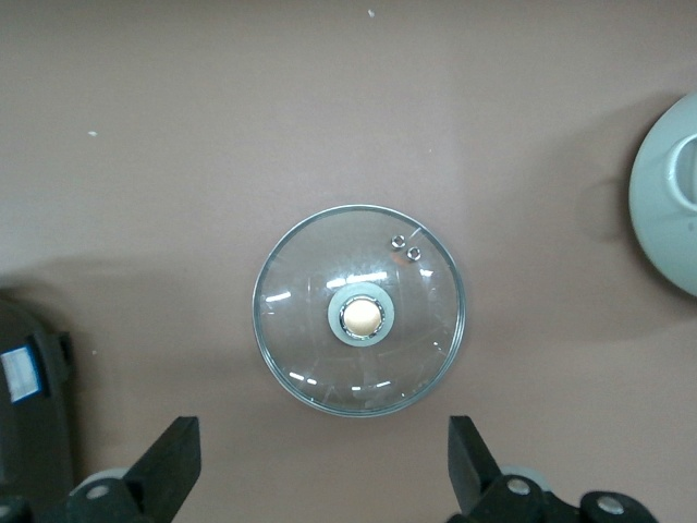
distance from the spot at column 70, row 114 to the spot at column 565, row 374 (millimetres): 634
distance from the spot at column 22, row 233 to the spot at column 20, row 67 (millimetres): 184
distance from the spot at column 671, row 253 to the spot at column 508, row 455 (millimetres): 282
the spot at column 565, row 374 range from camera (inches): 19.1
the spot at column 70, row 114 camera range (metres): 0.467
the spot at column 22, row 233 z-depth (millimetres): 468
